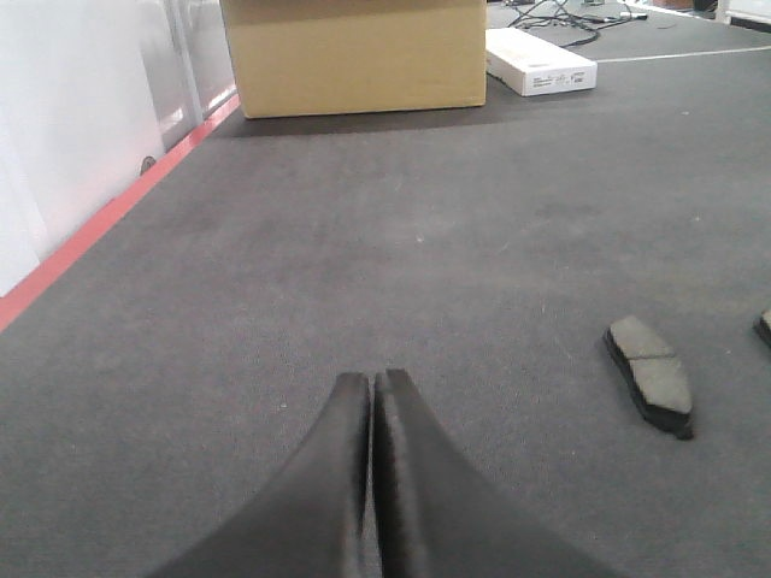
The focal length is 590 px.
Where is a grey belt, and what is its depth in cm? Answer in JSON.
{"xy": [398, 240], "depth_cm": 62.2}
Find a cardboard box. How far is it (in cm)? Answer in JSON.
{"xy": [354, 54], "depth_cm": 106.8}
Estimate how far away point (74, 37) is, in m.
0.797
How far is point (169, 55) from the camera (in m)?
1.097
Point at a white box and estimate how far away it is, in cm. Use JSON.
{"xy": [540, 62], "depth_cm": 116.8}
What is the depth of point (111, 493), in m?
0.354
